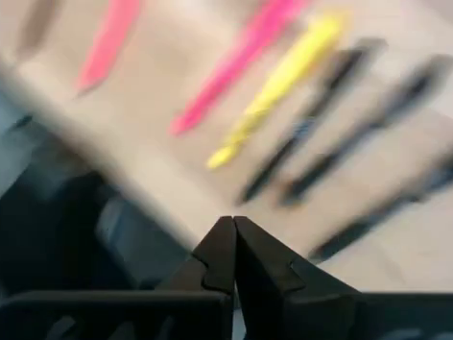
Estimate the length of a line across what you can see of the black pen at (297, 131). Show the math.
Actual size: about 14.1 cm
Endpoints: (242, 201), (369, 40)
Apparent size = sqrt((369 - 242)^2 + (201 - 40)^2) = 205 px
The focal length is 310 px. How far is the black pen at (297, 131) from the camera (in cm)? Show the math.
Distance from the camera = focal length * actual size / apparent size = 310 * 14.1 / 205 = 21.3 cm
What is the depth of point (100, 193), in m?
0.280
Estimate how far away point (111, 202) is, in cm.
27.8
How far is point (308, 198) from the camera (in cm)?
22.7
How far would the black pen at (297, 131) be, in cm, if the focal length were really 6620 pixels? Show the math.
Distance from the camera = focal length * actual size / apparent size = 6620 * 14.1 / 205 = 455.3 cm
